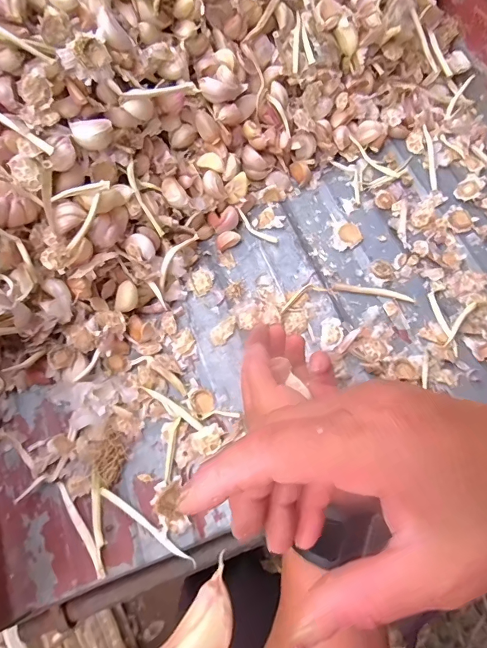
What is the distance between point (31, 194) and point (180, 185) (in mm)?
132

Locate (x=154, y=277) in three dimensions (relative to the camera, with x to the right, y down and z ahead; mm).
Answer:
(-83, -43, 384)

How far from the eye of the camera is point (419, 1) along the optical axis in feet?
1.434

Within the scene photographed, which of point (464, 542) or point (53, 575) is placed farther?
point (53, 575)

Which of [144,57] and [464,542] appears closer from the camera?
[464,542]

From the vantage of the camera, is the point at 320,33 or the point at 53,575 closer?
the point at 53,575

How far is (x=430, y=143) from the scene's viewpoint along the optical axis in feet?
1.485

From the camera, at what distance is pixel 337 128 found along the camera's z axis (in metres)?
0.447

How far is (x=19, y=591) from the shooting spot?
0.311 metres

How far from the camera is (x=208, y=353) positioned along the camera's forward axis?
380mm

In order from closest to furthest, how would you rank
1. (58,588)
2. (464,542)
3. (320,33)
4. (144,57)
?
(464,542)
(58,588)
(144,57)
(320,33)

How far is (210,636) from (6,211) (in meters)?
0.320

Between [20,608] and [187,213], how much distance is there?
0.357 meters

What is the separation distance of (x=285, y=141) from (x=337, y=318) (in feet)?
0.648

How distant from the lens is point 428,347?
1.219ft

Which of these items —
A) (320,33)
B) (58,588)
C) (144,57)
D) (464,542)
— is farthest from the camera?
(320,33)

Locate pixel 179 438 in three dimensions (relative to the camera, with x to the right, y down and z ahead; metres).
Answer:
(-0.054, 0.097, 0.350)

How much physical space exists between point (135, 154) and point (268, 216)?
14.4cm

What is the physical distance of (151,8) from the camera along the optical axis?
356 millimetres

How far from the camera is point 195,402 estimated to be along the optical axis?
358 mm

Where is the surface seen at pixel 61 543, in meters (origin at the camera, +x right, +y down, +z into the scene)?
(-0.144, 0.174, 0.326)

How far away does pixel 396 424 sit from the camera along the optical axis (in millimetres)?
128

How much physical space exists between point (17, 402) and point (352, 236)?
0.354m
